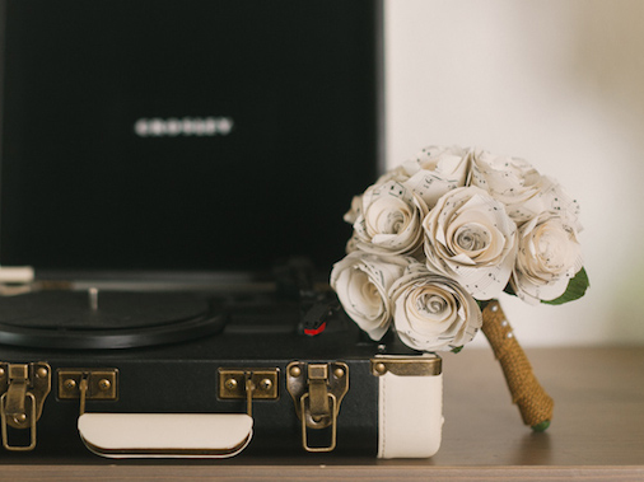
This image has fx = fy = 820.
i need the depth for the turntable platter located at (92,318)
Report lengths in m. Just the number.
0.56
i need the depth for the paper flower bouquet located at (461,256)
Report lengths in m. Just the number.
0.50
i need the depth for the record player lid located at (180,116)
Report lengths in m. Just the number.
0.72
i need the depth for the brass latch located at (317,397)
Report lengths in m. Just the number.
0.51
